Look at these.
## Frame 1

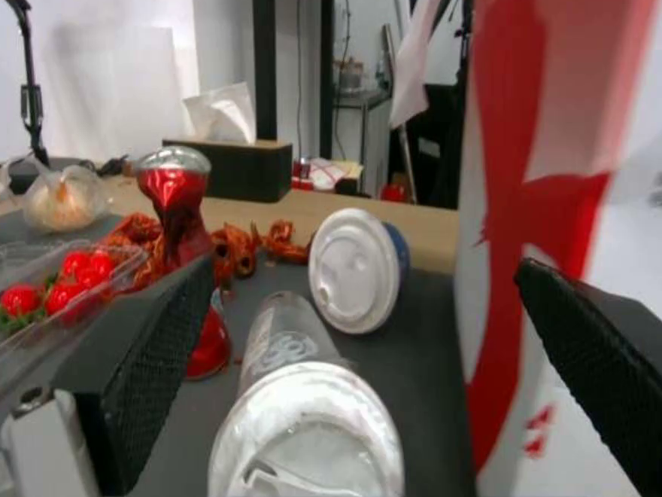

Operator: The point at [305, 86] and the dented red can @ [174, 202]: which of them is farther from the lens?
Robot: point at [305, 86]
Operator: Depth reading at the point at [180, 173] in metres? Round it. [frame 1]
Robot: 0.25
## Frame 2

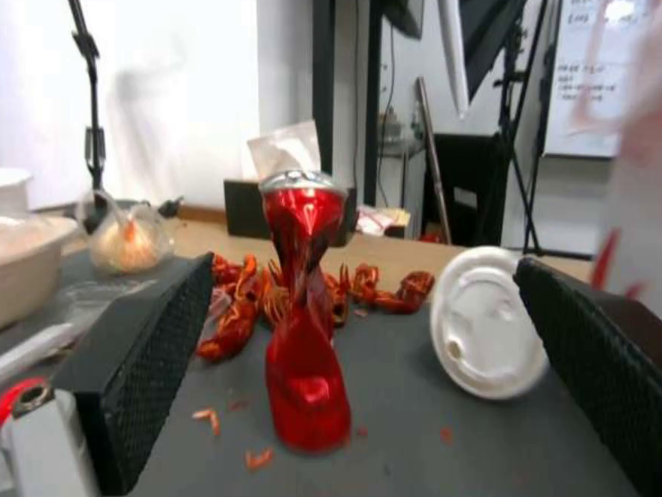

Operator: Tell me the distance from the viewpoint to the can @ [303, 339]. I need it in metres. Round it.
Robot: 0.22
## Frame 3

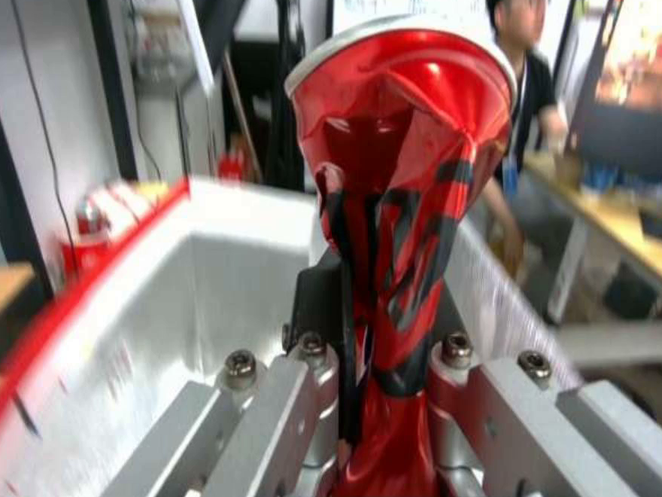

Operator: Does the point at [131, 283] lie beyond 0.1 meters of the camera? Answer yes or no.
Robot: yes
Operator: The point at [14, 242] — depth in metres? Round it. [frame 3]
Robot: 0.68
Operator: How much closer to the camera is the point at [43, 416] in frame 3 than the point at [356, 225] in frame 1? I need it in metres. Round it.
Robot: 0.17
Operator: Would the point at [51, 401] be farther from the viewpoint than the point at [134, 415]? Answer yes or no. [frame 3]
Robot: no
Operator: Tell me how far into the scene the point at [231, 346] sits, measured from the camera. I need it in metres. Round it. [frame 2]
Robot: 0.33
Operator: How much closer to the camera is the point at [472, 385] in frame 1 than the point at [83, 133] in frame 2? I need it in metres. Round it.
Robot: 0.67
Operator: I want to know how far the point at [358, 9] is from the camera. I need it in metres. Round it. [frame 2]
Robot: 1.03
